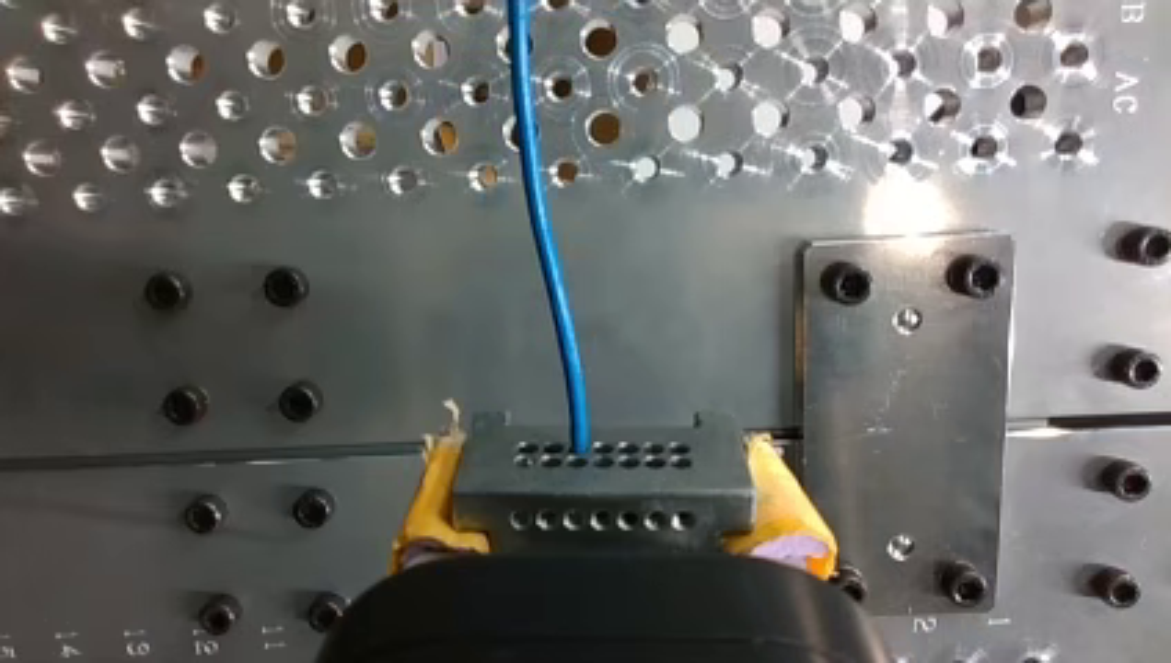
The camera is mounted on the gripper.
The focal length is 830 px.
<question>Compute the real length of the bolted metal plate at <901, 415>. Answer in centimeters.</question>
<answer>Approx. 10.0 centimeters.</answer>
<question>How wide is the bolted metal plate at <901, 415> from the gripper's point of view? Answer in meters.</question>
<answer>Approx. 0.052 meters.</answer>
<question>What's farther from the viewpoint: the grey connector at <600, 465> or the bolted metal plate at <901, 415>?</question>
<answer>The bolted metal plate.</answer>
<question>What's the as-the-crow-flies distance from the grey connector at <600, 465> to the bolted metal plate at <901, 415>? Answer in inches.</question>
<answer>Approx. 4.8 inches.</answer>
